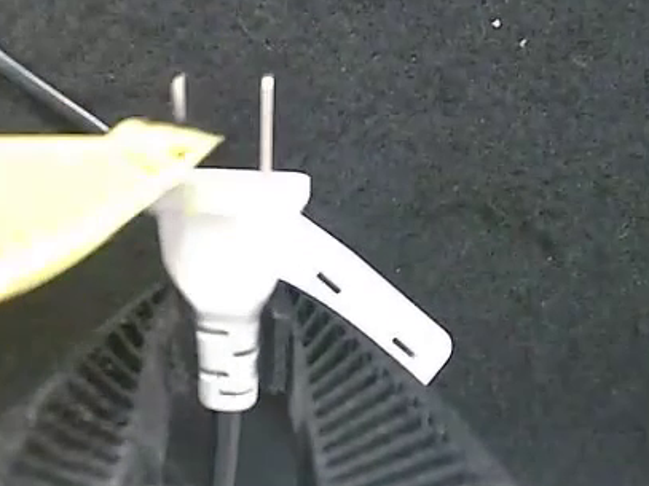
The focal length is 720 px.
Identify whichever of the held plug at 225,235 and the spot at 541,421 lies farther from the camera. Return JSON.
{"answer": "spot at 541,421"}
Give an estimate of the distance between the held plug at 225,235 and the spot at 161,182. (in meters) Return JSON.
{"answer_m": 0.033}
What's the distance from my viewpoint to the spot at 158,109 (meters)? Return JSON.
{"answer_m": 0.172}
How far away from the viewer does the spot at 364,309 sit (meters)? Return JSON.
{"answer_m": 0.153}
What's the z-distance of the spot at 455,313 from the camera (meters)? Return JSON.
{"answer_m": 0.184}
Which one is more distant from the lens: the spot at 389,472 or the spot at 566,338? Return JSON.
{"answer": "spot at 566,338"}
